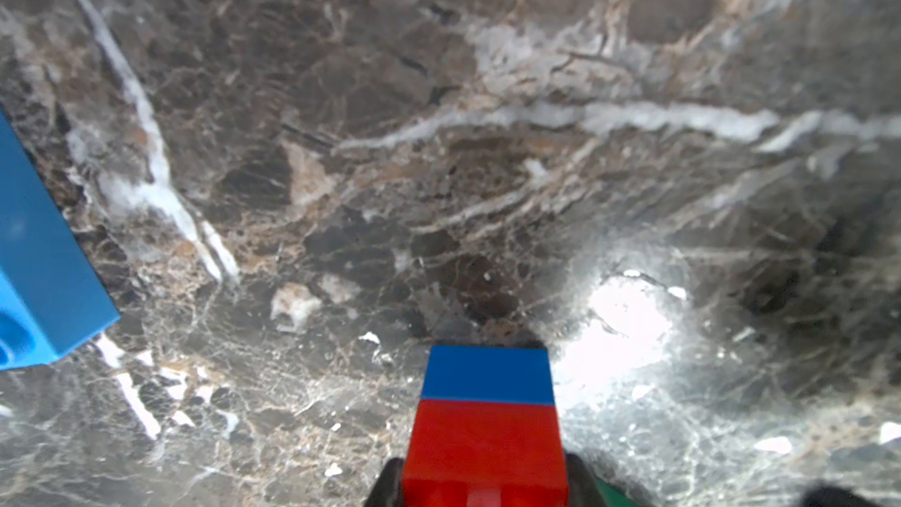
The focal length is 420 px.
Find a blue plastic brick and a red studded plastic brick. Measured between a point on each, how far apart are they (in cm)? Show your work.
Blue plastic brick: at (488, 372), depth ≈ 10.4 cm
Red studded plastic brick: at (485, 437), depth ≈ 8.7 cm
Gap in the image plane ≈ 0.8 cm
Depth gap = 10.4 − 8.7 = 1.7 cm
Distance = √(gap in the image plane² + depth gap²) = √(0.8² + 1.7²) = 1.9 cm
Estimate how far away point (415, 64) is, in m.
0.089
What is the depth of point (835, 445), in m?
0.113
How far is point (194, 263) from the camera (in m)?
0.114
